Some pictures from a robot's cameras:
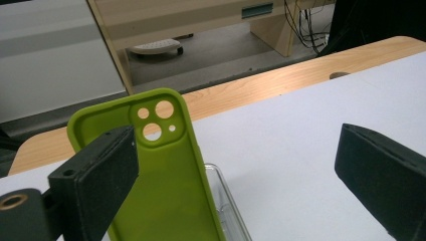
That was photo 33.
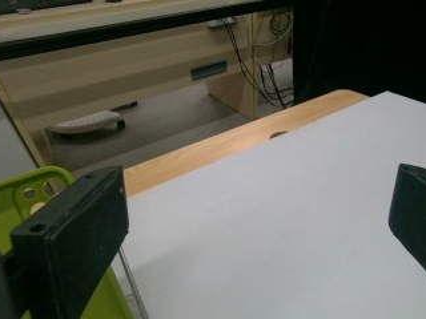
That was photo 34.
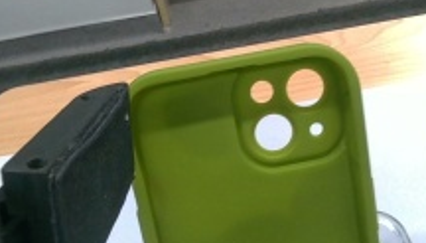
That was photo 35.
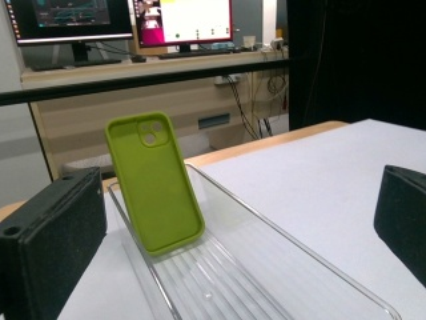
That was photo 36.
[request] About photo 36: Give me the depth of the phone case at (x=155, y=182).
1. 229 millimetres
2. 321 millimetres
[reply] 2
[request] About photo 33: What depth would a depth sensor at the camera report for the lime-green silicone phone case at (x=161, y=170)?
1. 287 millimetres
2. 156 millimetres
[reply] 2
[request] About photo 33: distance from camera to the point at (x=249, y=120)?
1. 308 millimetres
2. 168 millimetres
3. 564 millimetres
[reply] 1
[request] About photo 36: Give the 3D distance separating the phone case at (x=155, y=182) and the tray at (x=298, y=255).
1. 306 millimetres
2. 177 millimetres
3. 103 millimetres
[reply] 2
